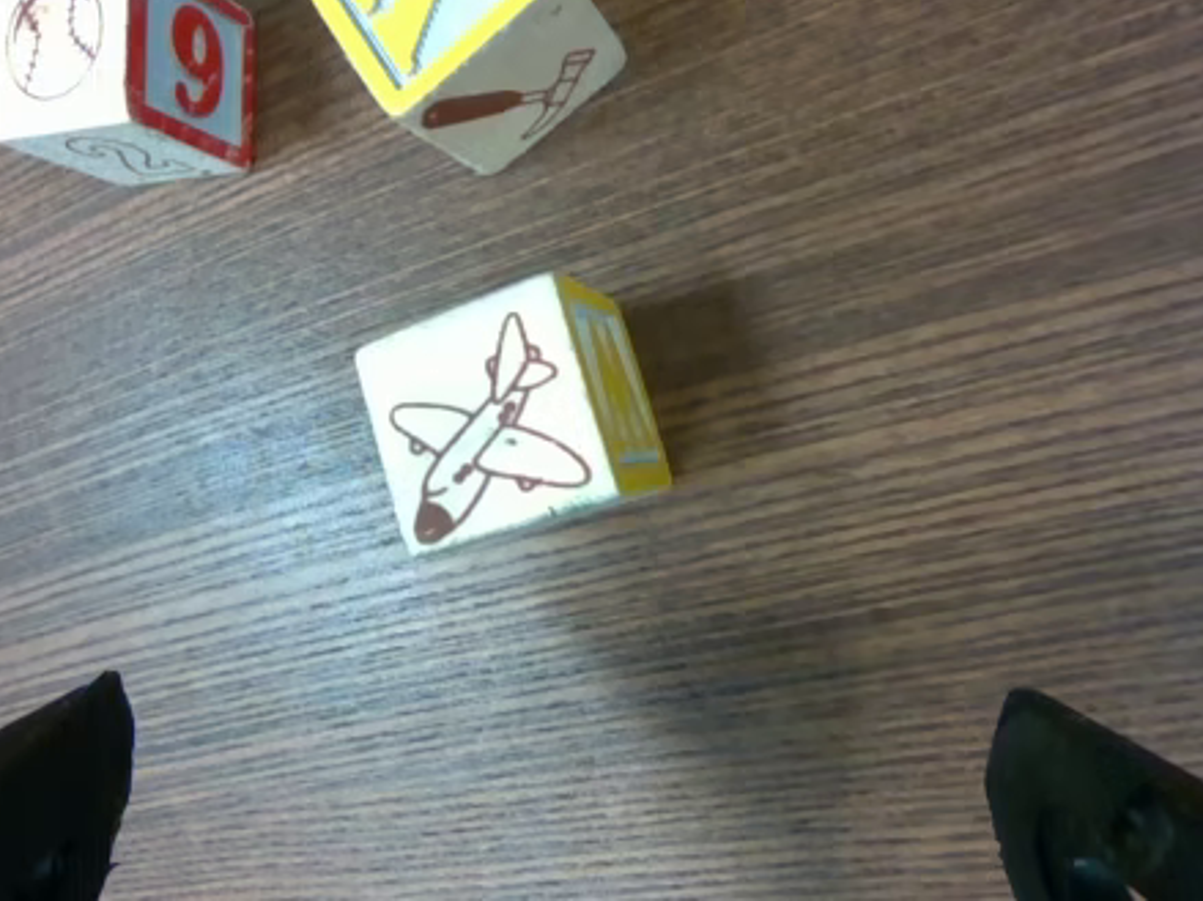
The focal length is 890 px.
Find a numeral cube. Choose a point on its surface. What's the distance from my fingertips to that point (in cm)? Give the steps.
Where the fingertips would meet: pixel (559, 731), depth ≈ 9.5 cm
Numeral cube: pixel (505, 395), depth ≈ 11.3 cm
Forward = object depth - fingertip depth = 11.3 - 9.5 = 1.8 cm
Right of the fingertips ≈ -0.7 cm
Down from the fingertips ≈ -3.6 cm
Total distance = √(forward² + right² + down²) = √(1.8² + (-0.7)² + (-3.6)²) = 4.1 cm
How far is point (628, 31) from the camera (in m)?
0.140
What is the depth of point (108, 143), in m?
0.149
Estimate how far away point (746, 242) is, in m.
0.133
